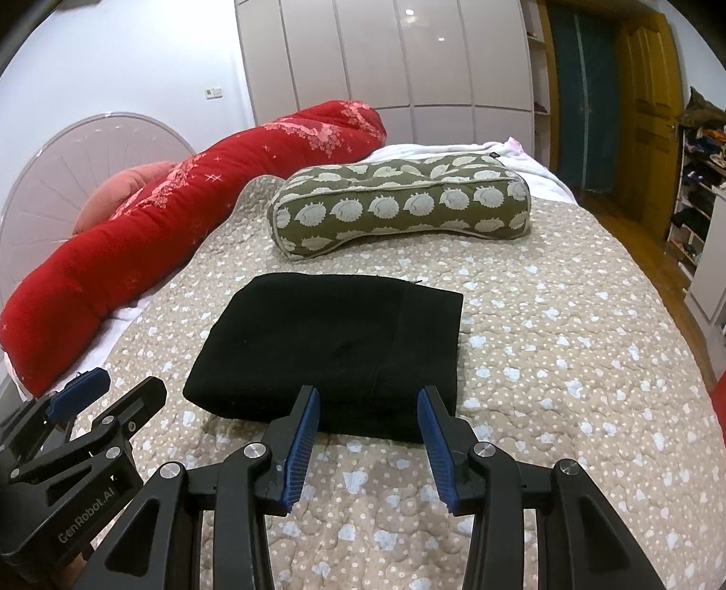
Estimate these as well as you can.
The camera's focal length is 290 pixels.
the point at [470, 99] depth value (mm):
1559
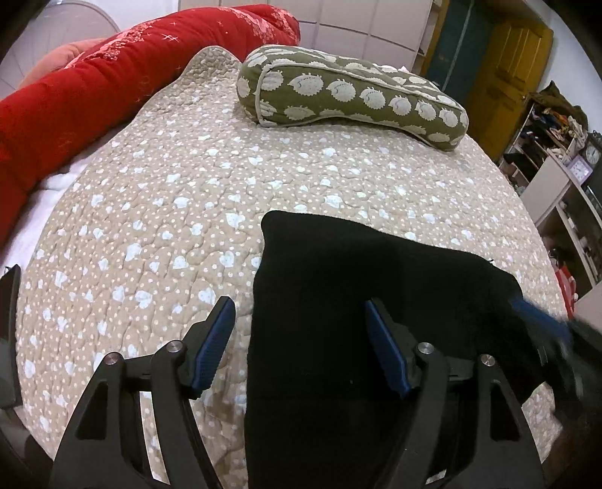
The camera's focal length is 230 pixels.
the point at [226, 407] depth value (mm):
108
